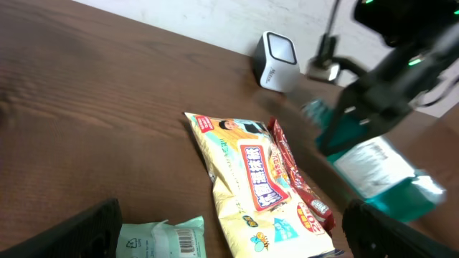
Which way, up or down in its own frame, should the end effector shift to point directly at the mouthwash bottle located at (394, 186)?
down
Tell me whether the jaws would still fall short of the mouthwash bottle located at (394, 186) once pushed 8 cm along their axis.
yes
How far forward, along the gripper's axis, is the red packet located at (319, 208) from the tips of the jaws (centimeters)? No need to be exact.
14
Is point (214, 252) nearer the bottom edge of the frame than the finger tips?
yes
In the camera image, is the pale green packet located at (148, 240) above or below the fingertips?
below
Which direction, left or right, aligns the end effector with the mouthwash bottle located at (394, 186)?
right
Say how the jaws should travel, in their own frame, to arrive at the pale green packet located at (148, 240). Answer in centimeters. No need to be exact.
7 to the left, then 9 down, then 6 forward
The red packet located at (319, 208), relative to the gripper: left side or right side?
right
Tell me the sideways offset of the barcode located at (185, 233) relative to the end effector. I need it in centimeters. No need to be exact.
4 to the left
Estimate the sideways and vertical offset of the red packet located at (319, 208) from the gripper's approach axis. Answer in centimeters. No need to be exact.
11 to the right, then 14 down
